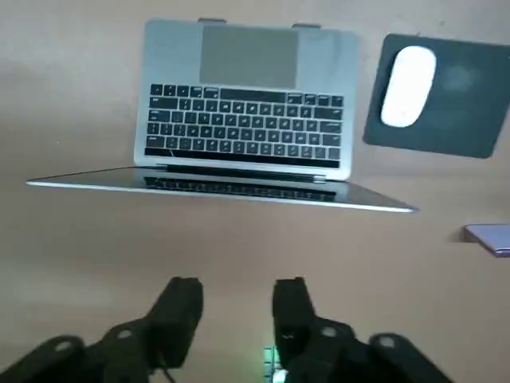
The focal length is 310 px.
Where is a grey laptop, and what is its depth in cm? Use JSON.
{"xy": [247, 112], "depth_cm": 44.4}
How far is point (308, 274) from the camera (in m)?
0.586
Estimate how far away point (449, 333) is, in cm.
60.8
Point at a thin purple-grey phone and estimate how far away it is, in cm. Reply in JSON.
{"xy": [491, 238], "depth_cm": 49.6}
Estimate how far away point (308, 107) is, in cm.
44.2
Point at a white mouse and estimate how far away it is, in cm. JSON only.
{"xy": [407, 74], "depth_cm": 45.2}
